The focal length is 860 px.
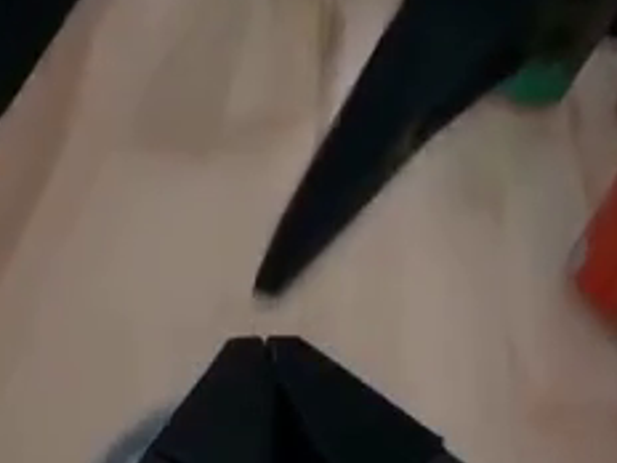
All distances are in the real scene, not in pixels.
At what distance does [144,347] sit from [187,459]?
24.2cm

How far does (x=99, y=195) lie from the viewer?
0.36 meters

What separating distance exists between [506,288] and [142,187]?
0.16 m

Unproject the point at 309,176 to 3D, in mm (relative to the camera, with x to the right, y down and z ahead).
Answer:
(0, -9, 150)

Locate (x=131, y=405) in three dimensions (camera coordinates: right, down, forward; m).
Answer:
(-0.060, 0.059, 0.287)

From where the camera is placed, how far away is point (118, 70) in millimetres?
440

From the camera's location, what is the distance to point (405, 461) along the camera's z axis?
7.3 cm

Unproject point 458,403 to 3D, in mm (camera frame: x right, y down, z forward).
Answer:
(53, 63, 326)

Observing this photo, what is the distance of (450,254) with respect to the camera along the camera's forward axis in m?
0.39

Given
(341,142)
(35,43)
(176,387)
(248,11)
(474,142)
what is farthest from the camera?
(248,11)

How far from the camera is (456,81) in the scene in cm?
15.4

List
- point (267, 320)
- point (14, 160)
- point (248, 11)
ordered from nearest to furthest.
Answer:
point (267, 320) → point (14, 160) → point (248, 11)

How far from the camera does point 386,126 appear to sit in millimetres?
146

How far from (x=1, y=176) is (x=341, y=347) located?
16.0 cm

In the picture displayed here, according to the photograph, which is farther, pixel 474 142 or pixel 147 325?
pixel 474 142

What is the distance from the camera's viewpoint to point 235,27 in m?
0.50

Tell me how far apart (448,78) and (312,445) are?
0.09 m

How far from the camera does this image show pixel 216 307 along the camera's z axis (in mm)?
331

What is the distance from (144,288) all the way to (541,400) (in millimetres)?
155

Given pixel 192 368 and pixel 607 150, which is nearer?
pixel 192 368

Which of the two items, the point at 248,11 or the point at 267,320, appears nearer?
the point at 267,320

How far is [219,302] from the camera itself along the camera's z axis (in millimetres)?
334

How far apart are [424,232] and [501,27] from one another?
25.4cm
